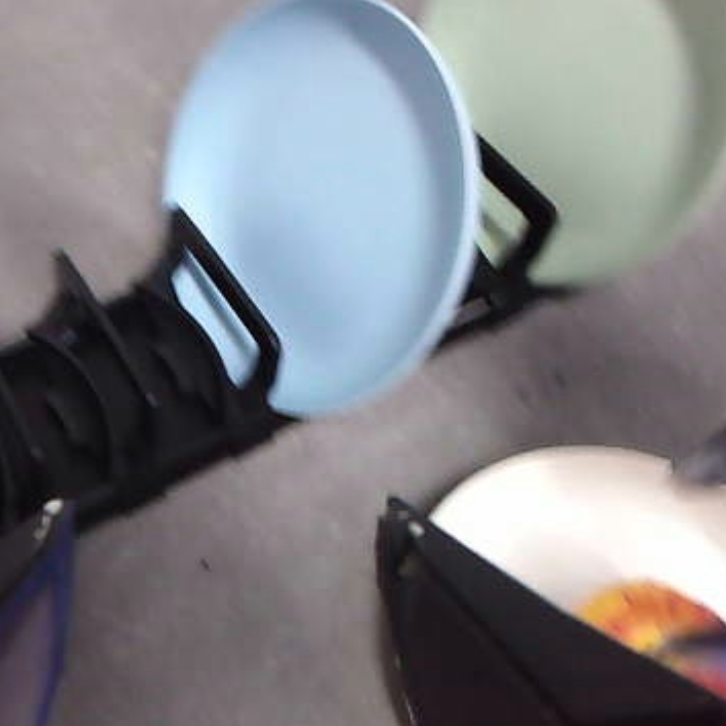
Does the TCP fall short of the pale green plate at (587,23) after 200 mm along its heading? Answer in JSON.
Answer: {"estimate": true}
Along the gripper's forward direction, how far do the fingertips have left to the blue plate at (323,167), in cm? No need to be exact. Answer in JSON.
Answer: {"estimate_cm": 34}
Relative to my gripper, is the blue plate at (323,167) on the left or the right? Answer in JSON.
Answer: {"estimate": "right"}
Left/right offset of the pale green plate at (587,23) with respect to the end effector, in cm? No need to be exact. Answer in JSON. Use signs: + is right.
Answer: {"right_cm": 19}
